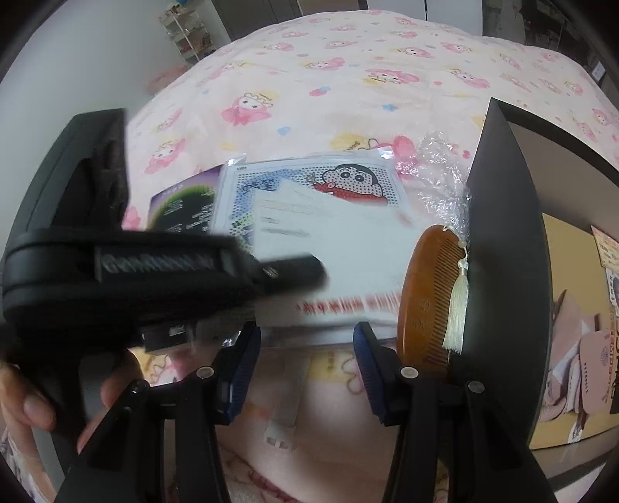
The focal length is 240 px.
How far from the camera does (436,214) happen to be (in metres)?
0.179

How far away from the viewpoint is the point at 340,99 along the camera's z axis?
0.894ft

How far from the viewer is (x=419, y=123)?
0.734 ft

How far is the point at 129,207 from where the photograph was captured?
266 millimetres

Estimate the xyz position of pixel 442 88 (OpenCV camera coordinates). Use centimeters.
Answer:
(20.9, -26.9, 24.8)

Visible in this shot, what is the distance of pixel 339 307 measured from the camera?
0.484ft

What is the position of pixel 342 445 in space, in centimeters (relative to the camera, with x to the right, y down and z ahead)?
(2.4, 12.1, 12.3)

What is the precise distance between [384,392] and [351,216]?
0.134 m

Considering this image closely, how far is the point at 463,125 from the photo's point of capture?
21.0 cm

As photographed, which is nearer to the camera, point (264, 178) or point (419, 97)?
point (264, 178)

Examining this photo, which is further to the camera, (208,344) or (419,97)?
(419,97)

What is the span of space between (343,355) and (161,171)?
0.339m

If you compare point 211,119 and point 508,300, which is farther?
point 211,119

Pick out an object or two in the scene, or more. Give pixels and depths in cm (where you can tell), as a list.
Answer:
- cream tassel [458,312]: 13.8 cm
- cartoon-patterned pink bedspread [329,65]: 33.9 cm
- rainbow ring [186,205]

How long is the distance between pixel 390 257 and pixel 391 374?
10.0 cm

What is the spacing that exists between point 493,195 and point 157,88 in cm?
217.3

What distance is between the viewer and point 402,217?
0.180 m

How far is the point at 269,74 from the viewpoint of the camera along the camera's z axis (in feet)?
1.115
